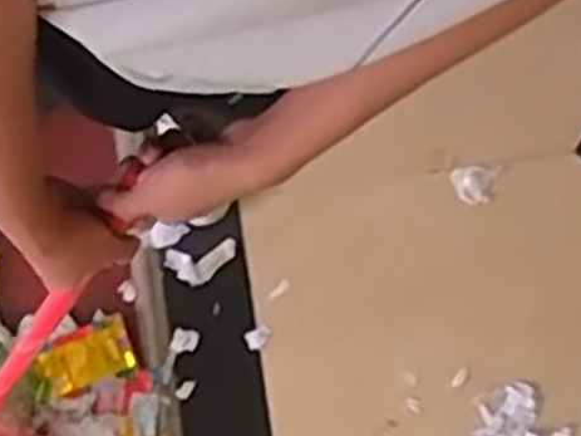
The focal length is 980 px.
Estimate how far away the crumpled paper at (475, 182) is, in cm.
140.7
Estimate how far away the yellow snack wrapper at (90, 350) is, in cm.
132.0
